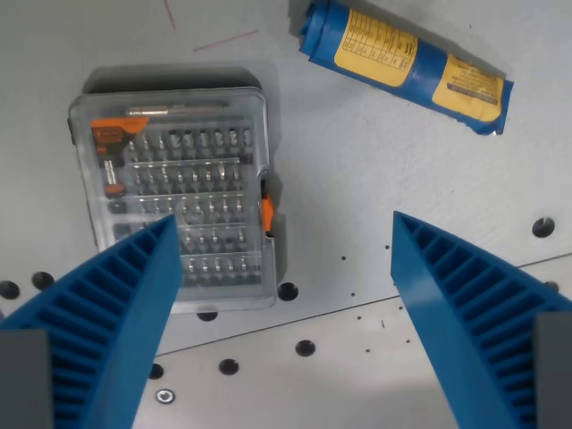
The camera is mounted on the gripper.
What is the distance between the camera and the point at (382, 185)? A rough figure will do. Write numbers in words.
Four hundred thirteen millimetres.
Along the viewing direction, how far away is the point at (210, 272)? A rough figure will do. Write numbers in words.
Four hundred twenty millimetres.
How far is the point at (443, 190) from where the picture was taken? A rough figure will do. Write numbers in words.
Four hundred fifteen millimetres.
